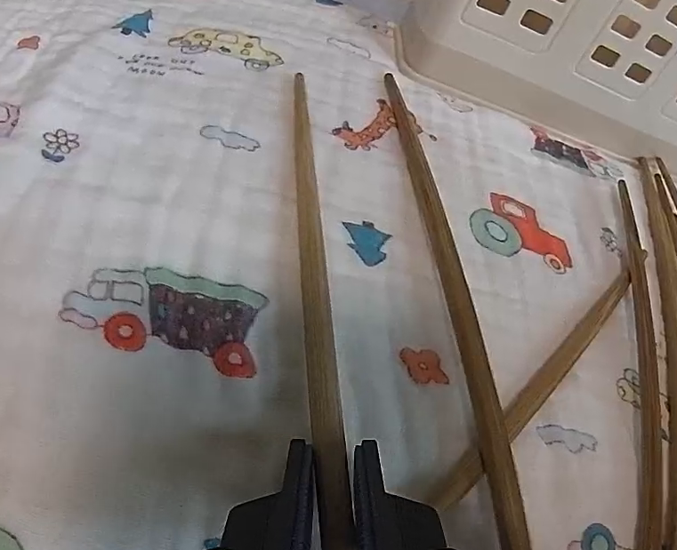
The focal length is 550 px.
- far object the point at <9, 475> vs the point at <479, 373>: The point at <479, 373>.
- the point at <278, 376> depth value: 0.138m.
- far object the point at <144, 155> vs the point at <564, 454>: The point at <144, 155>.
